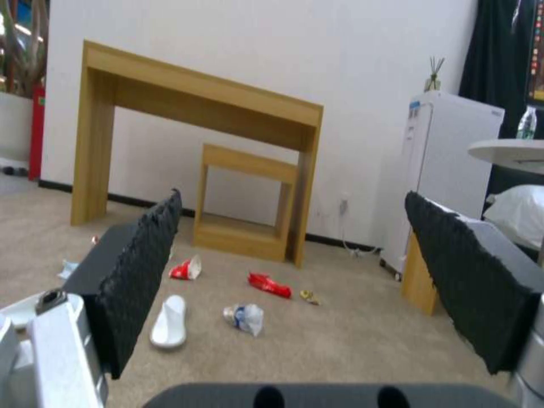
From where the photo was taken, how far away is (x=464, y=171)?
5.975 ft

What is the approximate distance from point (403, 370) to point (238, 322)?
62.2cm

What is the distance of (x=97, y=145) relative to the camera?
1.651 m

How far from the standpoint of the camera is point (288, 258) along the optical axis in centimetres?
181.0

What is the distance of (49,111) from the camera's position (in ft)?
6.488

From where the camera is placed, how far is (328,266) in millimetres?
1859

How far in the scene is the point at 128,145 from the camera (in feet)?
6.854

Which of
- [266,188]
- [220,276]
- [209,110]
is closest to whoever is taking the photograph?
[220,276]

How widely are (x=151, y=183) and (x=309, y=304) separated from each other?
1.465 metres

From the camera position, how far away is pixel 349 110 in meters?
2.282

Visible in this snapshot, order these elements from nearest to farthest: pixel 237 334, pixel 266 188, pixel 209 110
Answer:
pixel 237 334, pixel 209 110, pixel 266 188

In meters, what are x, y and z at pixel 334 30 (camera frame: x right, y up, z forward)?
(0.487, 1.057, 2.192)

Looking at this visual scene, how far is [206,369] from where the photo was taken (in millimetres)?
802

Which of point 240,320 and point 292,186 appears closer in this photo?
point 240,320

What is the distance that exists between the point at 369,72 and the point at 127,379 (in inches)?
89.61

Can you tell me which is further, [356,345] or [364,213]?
[364,213]

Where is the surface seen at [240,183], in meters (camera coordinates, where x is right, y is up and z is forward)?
(-0.264, 0.133, 2.224)

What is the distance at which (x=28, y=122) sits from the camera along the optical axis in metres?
2.119

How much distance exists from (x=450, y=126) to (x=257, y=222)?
1.463 m

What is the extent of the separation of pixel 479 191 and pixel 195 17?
2211 millimetres

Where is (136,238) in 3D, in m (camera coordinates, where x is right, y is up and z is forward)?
(-0.044, -0.008, 0.088)

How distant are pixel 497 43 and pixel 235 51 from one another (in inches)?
89.02

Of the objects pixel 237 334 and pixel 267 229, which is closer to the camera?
pixel 237 334
